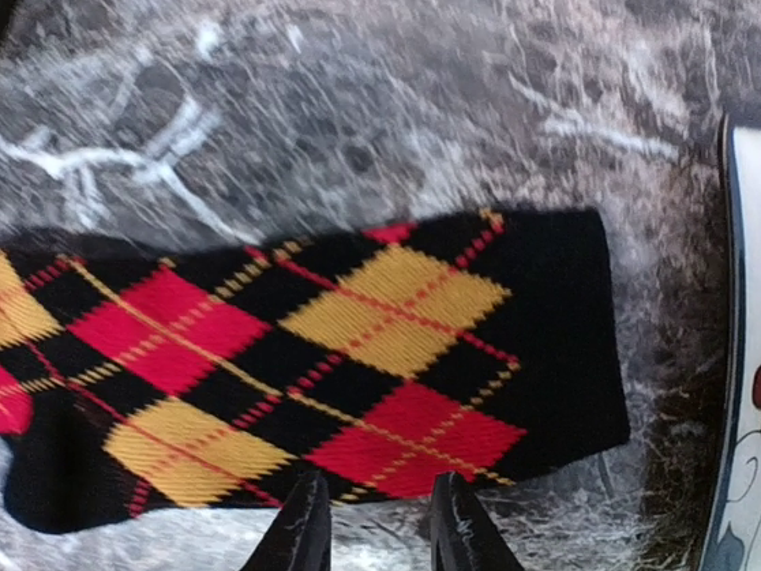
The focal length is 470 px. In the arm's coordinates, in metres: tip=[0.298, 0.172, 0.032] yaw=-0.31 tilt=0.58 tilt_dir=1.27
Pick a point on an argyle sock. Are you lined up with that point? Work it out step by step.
Argyle sock: pixel (390, 357)
Spot straight below the gripper: (382, 465)
Error right in the image: about 0.002 m
Error up in the image: about 0.029 m
Image right, in the arm's axes = (cos(yaw), sin(yaw)) = (cos(-0.31), sin(-0.31)) = (0.952, -0.305)
Image up, in the arm's axes = (-sin(yaw), cos(yaw)) = (0.305, 0.952)
Move = error right * image right + error up * image up = 0.002 * (0.952, -0.305) + 0.029 * (0.305, 0.952) = (0.011, 0.027) m
New position = tip + move = (0.298, 0.172) + (0.011, 0.027) = (0.309, 0.199) m
Length of the move = sqrt(0.011^2 + 0.027^2) = 0.029 m
Lined up (within 0.02 m)? 0.029 >= 0.02, so no
